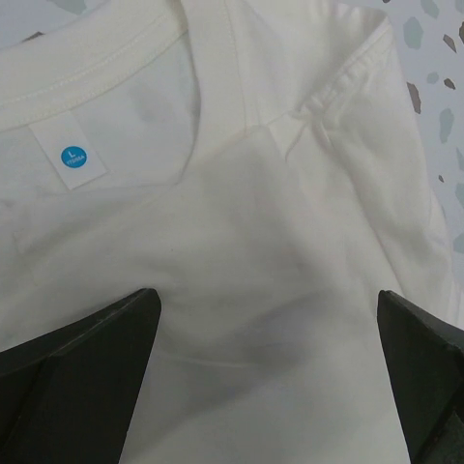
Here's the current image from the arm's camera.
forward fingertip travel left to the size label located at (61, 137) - 1.6 inches.
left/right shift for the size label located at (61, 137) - Left: 3.0 inches.
